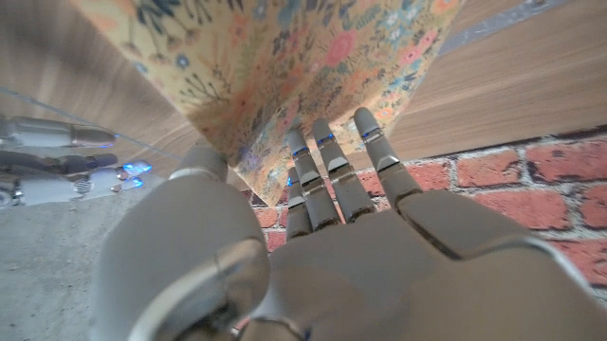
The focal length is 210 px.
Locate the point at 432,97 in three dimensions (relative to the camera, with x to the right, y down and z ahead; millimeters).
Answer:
(180, -98, 286)

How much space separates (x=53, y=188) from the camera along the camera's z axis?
0.599 ft

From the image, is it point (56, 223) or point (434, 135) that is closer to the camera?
point (434, 135)

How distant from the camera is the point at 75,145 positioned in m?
0.180

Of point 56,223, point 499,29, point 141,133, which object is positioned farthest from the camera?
point 56,223

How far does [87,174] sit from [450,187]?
533mm

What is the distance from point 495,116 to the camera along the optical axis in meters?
0.313

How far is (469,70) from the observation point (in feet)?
0.802

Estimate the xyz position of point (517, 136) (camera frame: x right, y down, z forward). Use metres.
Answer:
(0.369, -0.060, 0.357)

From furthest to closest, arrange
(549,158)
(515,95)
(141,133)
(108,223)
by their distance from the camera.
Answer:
1. (108,223)
2. (141,133)
3. (549,158)
4. (515,95)

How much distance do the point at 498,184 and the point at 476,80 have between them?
0.207 m

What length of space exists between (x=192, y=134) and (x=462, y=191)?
1.733ft

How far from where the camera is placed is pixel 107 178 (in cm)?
21.1

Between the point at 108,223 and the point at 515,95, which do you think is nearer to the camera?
the point at 515,95

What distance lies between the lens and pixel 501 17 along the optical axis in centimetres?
19.2

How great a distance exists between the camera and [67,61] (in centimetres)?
27.1

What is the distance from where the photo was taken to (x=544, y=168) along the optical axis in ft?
1.111

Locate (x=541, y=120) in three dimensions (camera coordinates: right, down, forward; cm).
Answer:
(36.1, -7.5, 31.5)

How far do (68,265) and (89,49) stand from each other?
0.546 metres

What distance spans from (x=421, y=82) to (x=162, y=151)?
1.754ft

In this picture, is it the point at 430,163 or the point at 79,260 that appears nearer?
the point at 430,163

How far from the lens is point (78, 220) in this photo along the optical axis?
550 mm

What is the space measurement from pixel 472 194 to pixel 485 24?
283 millimetres
